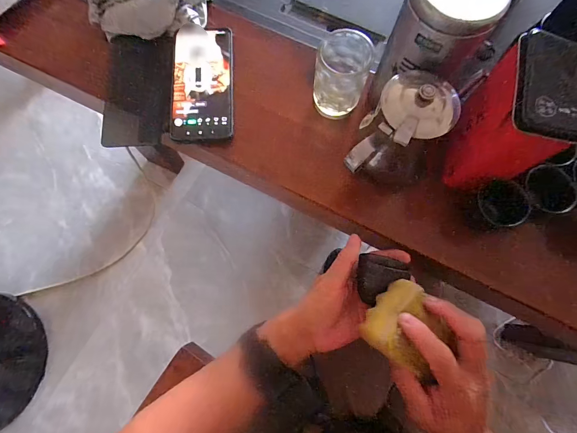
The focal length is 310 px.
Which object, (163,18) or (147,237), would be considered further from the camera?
(147,237)

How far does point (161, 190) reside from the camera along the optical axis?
106.8 centimetres

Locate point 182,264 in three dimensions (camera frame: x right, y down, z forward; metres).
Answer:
(-0.347, 0.157, 1.017)

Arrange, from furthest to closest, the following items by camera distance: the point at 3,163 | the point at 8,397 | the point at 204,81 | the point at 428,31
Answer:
the point at 3,163 → the point at 8,397 → the point at 204,81 → the point at 428,31

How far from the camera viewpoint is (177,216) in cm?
105.4

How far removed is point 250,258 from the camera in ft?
3.437

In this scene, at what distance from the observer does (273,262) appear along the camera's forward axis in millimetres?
1040

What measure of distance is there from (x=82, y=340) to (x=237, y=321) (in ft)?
1.536

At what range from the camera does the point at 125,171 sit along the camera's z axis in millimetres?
1073

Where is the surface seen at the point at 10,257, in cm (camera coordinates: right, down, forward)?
(-89.6, 13.3, 100.0)

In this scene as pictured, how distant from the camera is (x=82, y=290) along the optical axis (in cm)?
98.3

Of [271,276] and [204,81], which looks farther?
[271,276]

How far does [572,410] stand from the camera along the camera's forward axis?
0.874 metres

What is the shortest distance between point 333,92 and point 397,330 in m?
0.264

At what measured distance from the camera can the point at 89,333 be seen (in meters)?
0.950

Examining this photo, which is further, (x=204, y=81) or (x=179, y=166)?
(x=179, y=166)

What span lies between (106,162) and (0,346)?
0.637m

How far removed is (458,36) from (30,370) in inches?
49.72

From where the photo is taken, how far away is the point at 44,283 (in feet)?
3.219

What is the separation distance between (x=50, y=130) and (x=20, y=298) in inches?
23.12

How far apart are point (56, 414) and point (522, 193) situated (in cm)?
120.4

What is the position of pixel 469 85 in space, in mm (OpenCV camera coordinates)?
(187, -135, 320)

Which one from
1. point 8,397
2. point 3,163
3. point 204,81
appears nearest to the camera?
point 204,81
